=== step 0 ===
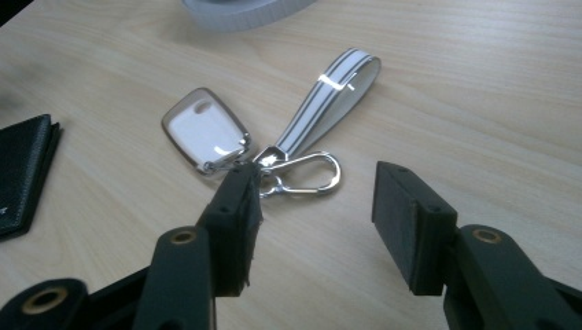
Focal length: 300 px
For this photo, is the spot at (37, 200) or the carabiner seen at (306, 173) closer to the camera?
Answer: the carabiner seen at (306, 173)
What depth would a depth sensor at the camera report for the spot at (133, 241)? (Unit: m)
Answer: around 0.168 m
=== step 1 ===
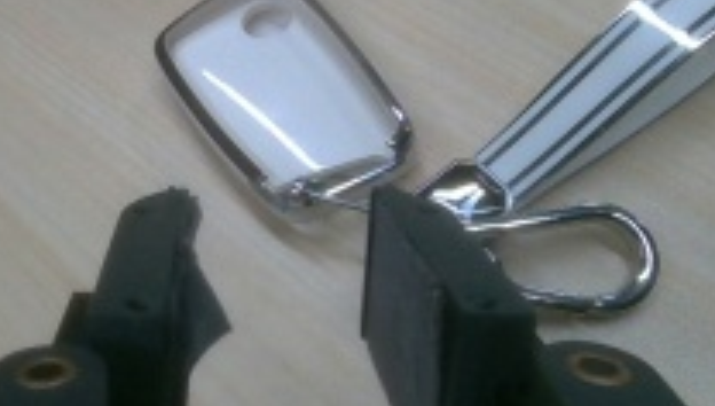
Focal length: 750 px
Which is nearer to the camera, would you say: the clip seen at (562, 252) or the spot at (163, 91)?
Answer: the clip seen at (562, 252)
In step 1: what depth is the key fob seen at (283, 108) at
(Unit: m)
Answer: around 0.169 m
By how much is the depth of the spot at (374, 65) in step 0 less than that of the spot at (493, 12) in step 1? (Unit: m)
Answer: 0.034 m
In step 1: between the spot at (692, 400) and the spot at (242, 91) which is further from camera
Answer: the spot at (242, 91)
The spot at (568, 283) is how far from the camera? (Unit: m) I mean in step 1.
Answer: around 0.160 m
